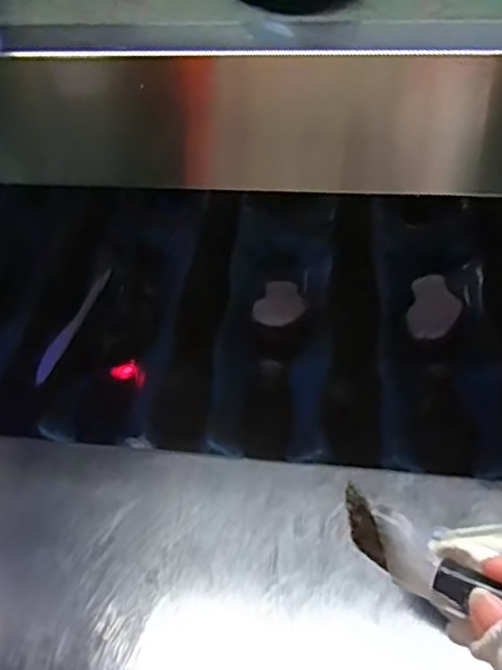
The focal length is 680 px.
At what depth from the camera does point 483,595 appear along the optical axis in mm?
302

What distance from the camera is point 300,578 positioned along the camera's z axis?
61.6 cm

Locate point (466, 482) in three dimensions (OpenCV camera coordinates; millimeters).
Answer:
(208, 141, 689)

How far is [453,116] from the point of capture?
0.628 meters

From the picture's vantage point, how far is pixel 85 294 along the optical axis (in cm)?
86.8

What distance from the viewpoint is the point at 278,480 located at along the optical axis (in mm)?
677

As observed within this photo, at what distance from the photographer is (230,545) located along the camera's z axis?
635 mm

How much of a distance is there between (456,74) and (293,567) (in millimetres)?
454

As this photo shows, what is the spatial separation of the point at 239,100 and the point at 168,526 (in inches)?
18.78

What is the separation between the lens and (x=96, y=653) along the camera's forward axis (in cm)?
57.1

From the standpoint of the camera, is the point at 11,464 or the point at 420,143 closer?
the point at 420,143

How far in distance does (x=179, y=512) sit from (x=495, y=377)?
1.351ft

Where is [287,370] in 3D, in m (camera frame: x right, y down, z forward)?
(0.045, 0.043, 0.855)

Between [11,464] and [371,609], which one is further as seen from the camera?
[11,464]

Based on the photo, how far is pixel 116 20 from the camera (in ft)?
1.397

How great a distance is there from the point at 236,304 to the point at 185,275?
9.2cm

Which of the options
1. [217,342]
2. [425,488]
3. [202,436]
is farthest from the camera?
[217,342]

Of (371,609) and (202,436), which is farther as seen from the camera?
(202,436)

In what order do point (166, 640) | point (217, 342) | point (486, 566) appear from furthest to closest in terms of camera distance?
1. point (217, 342)
2. point (166, 640)
3. point (486, 566)

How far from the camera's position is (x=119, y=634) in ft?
1.908

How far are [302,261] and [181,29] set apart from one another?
58.3 centimetres

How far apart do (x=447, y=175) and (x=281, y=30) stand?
1.063ft

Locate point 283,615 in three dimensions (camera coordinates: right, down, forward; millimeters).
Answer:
(26, 233, 591)
